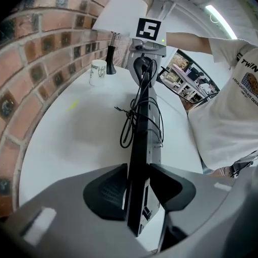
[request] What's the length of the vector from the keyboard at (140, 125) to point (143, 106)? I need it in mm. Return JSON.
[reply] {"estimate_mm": 42}
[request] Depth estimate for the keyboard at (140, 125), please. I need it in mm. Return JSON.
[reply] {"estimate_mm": 122}
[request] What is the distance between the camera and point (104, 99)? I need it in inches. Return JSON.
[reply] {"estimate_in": 9.9}
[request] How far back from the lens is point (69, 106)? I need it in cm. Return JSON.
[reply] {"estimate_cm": 20.1}
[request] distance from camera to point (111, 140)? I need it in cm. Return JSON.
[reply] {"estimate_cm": 19.4}
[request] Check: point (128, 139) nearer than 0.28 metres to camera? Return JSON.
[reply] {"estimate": true}
